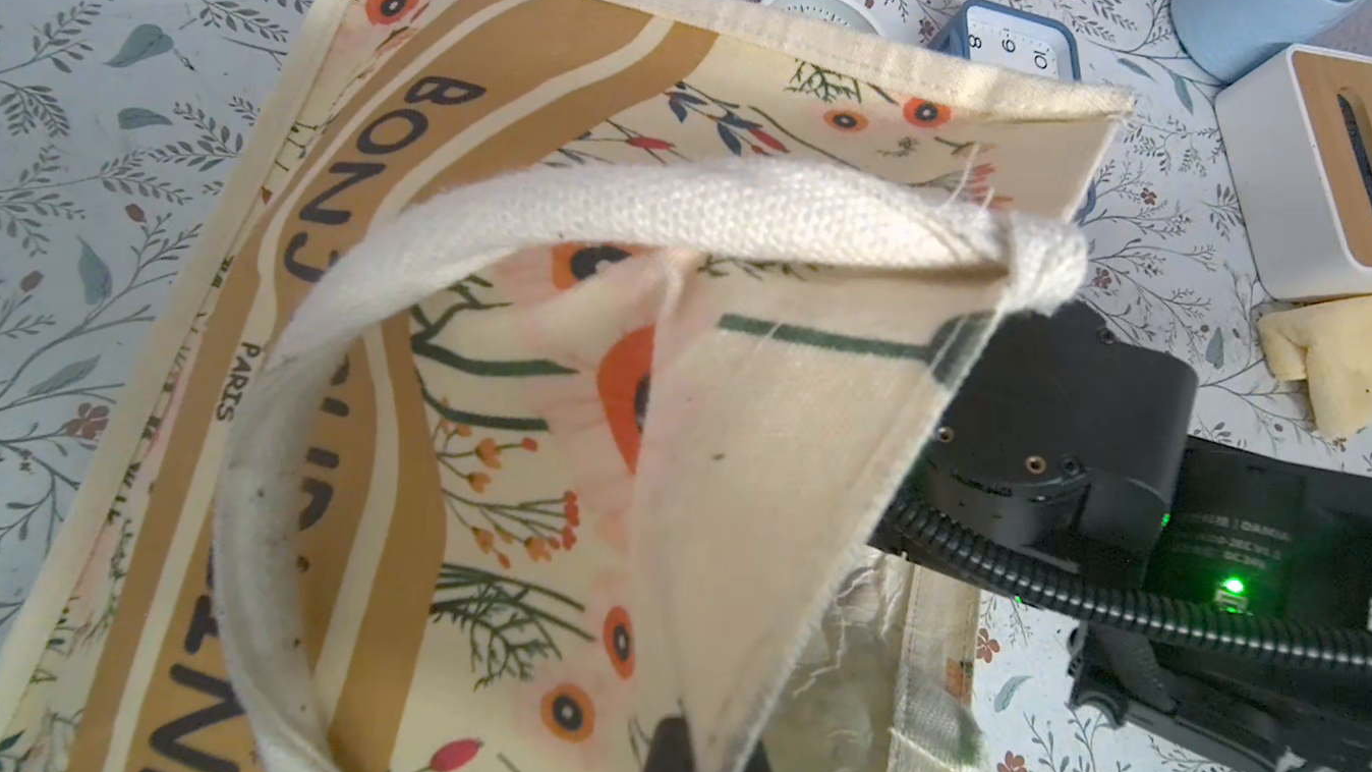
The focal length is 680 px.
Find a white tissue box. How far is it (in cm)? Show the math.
Location: (1342, 218)
Endpoints: (1297, 45), (1363, 292)
Size in pixels = sqrt((1363 - 1297)^2 + (292 - 45)^2) = 256 px
Actual size ≈ 18.7 cm
Distance from the camera = focal length * actual size / size in pixels = 680 * 18.7 / 256 = 49.7 cm
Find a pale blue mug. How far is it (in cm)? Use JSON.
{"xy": [1254, 1], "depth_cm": 52.9}
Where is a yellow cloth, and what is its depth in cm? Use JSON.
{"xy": [1363, 349], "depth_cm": 50.4}
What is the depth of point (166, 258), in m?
0.33
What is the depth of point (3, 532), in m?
0.29
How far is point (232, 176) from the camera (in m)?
0.33
